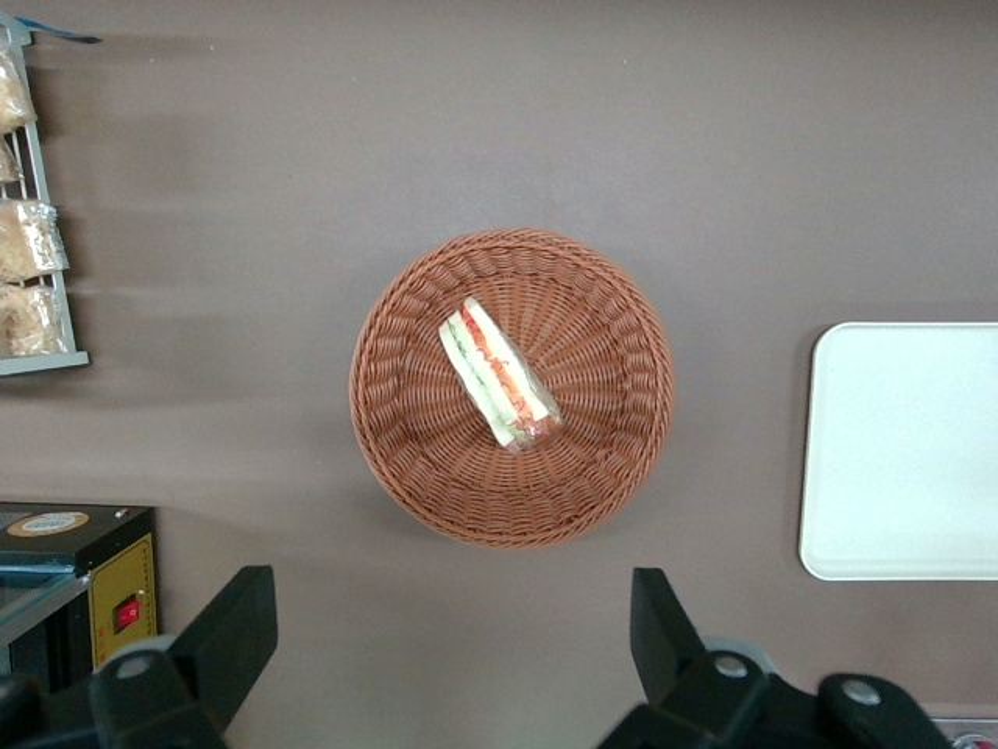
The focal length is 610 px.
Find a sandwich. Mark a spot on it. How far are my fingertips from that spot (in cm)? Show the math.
Where the fingertips would meet: at (458, 576), depth ≈ 16.3 cm
Sandwich: at (499, 375), depth ≈ 49.8 cm
Forward = object depth - fingertip depth = 49.8 - 16.3 = 33.5 cm
Right of the fingertips ≈ 0.9 cm
Down from the fingertips ≈ -5.8 cm
Straight-line distance = √(forward² + right² + down²) = √(33.5² + 0.9² + (-5.8)²) = 34.0 cm
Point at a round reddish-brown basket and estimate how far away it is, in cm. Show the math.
Location: (390, 429)
Edges: (350, 387), (674, 387)
Size in the image = 674 - 350 = 324 px
Physical size ≈ 29.3 cm
Distance = focal length · physical size / size in the image = 610 · 29.3 / 324 = 55.2 cm
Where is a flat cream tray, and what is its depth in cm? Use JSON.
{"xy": [903, 453], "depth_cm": 60.9}
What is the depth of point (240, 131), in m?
0.573
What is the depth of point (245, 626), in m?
0.131
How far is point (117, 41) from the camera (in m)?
0.563
